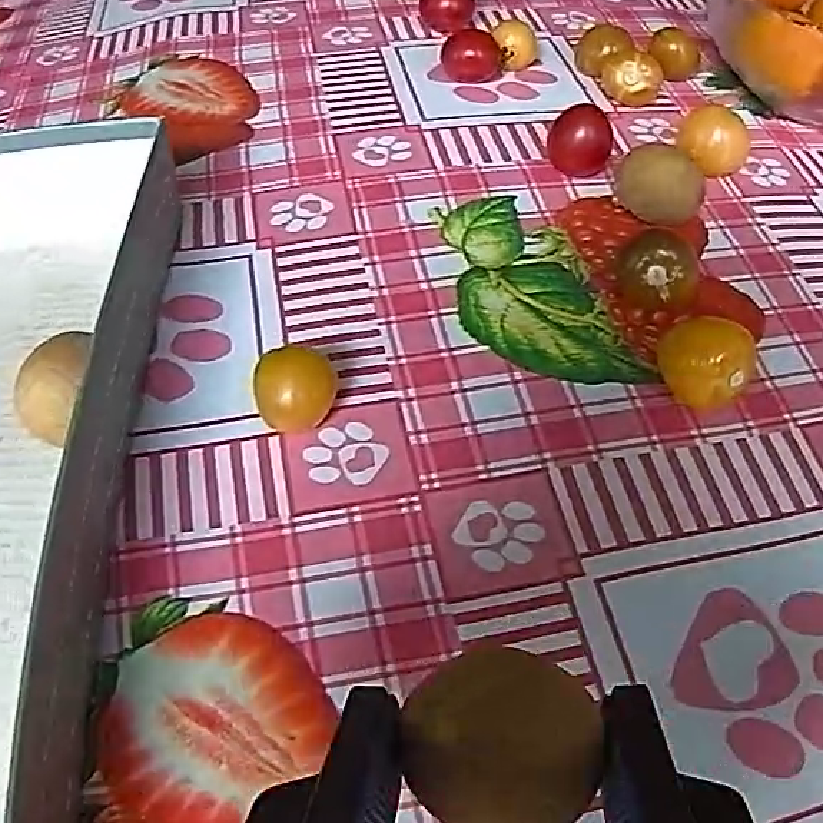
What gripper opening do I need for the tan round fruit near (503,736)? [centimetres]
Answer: 2.7 centimetres
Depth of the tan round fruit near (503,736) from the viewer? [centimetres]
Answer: 10.7 centimetres
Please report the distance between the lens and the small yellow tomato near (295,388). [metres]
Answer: 0.196 metres
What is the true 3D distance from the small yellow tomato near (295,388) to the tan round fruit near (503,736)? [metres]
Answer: 0.114 metres
